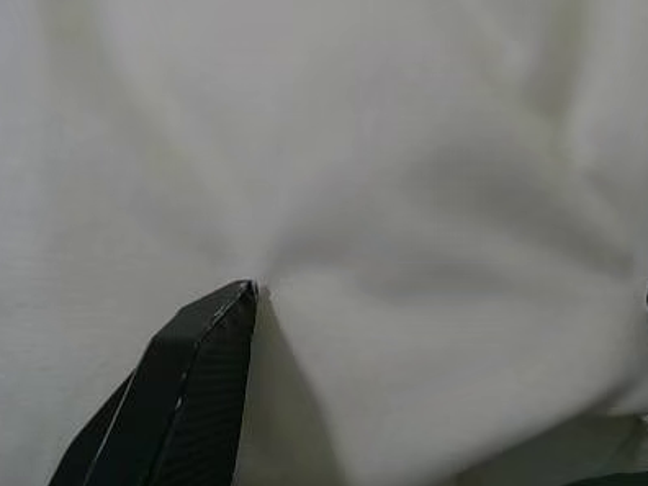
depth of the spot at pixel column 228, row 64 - 11.6 cm
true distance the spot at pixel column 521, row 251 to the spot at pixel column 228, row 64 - 5.9 cm
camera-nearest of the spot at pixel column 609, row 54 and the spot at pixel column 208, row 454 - the spot at pixel column 208, row 454
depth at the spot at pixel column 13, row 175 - 11.6 cm
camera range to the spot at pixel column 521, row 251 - 10.3 cm
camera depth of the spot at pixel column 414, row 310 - 10.4 cm
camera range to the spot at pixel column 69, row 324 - 10.8 cm
